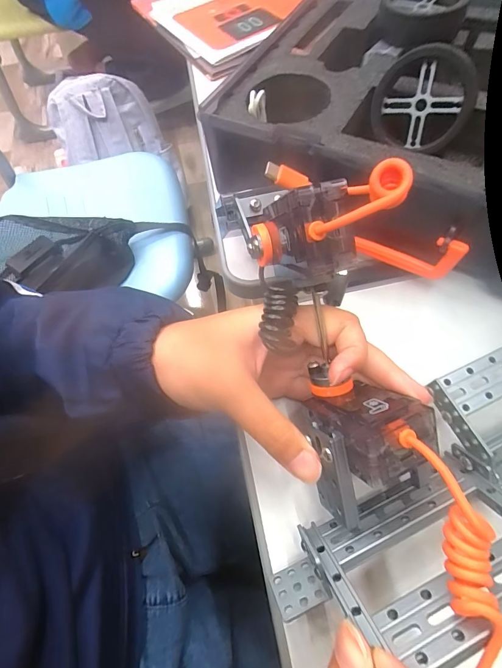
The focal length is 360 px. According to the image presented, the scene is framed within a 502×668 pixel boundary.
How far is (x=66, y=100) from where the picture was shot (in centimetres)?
85.8

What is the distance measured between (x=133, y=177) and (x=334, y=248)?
751 mm

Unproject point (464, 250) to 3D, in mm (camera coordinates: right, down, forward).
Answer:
(135, -53, 225)

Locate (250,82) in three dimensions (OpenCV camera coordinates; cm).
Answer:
(-0.1, -20.0, 28.3)

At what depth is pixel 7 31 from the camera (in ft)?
3.535

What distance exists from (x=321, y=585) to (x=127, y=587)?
0.647 ft

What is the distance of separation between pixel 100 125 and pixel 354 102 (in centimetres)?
84.9

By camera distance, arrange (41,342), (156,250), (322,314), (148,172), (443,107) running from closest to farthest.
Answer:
1. (322,314)
2. (41,342)
3. (443,107)
4. (156,250)
5. (148,172)

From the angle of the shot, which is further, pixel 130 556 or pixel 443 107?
pixel 130 556

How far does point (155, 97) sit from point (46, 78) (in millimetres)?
648

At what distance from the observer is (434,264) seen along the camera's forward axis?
24.7cm

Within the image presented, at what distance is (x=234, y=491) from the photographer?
0.370 metres

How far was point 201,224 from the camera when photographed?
1069 millimetres

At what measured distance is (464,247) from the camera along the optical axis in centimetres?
22.4

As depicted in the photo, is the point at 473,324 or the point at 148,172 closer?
the point at 473,324

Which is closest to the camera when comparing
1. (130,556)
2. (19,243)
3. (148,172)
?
(130,556)

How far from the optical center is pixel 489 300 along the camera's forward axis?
0.260 m

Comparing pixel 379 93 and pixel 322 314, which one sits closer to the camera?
pixel 322 314

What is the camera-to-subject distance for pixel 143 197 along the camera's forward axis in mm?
818

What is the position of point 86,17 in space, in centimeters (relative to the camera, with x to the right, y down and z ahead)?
(-48.3, -93.1, 104.7)

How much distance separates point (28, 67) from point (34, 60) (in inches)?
15.35

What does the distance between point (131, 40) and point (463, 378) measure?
4.291ft

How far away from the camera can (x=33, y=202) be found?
76.5 cm
